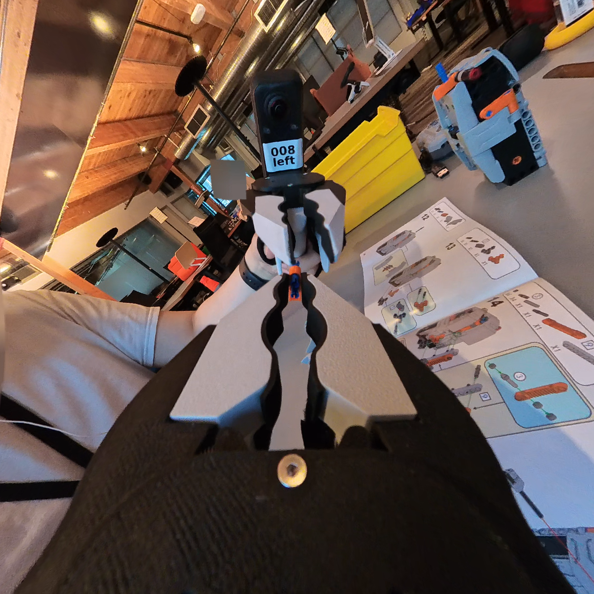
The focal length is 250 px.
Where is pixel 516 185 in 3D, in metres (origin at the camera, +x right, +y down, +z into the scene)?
(0.213, -0.108, 0.242)

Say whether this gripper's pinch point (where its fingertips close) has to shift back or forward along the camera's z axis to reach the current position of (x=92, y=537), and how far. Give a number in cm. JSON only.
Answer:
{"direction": "back", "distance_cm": 11.1}

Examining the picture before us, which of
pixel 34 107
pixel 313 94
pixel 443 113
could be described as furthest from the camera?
pixel 34 107

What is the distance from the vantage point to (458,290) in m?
0.20

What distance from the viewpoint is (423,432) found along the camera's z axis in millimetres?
60

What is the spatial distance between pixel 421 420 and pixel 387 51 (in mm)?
2187

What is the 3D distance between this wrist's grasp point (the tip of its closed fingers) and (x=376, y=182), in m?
0.32

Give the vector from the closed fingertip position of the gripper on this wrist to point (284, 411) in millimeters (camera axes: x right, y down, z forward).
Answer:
(-11, 134, 111)

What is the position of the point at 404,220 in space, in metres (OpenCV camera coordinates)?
(0.150, -0.106, 0.346)

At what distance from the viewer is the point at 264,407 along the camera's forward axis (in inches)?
2.81

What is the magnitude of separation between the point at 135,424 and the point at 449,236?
28.2cm

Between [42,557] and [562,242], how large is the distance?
0.916 ft

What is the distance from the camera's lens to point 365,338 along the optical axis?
88 millimetres

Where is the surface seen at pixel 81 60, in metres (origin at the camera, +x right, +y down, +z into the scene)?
(-1.941, -2.128, 2.242)

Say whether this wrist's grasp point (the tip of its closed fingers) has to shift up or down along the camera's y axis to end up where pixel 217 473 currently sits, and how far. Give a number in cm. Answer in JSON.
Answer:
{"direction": "down", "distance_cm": 4.8}

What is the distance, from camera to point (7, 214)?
348.7 centimetres

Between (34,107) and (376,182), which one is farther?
(34,107)

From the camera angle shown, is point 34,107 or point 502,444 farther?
point 34,107

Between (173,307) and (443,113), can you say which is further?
(173,307)

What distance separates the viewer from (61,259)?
4.69 metres

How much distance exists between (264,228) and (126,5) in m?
3.19

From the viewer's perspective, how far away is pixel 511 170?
9.44 inches

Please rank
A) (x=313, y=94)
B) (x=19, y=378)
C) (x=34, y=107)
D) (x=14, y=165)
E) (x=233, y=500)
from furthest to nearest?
(x=14, y=165) > (x=34, y=107) > (x=313, y=94) > (x=19, y=378) > (x=233, y=500)

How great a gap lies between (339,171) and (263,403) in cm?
39.7

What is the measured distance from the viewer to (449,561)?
1.55 inches

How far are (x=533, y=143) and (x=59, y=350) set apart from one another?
1.907 feet

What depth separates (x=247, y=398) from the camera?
0.07 m
